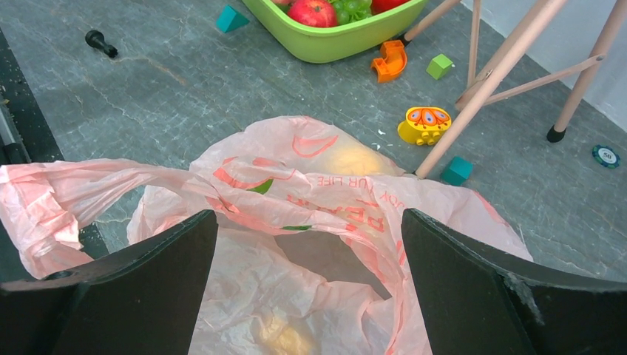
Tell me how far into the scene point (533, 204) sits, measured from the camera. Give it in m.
I'd say 0.417 m.

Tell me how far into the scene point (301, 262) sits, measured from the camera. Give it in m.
I'd say 0.328 m.

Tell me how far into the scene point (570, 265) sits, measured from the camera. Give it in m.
I'd say 0.382 m.

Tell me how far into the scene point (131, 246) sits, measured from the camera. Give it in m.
I'd say 0.098 m.

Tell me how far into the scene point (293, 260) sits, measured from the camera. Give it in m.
I'd say 0.327 m.

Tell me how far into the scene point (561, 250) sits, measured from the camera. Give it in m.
I'd say 0.390 m.

